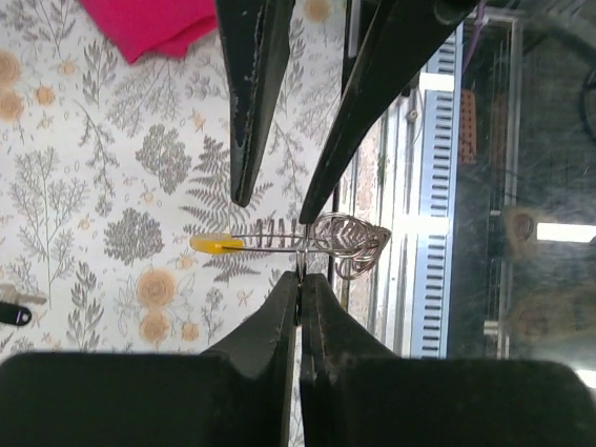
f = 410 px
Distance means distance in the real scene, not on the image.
Question: What's the straight distance from point (243, 127) over to point (404, 308)?
Answer: about 14.5 in

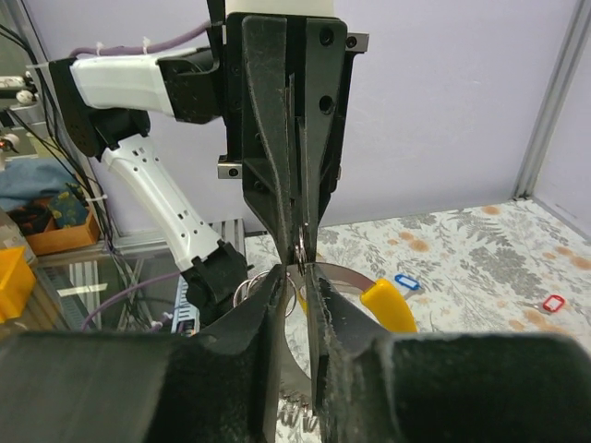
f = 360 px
Question: What's the straight distance from point (200, 194) over to point (260, 44)?
Answer: about 26.3 in

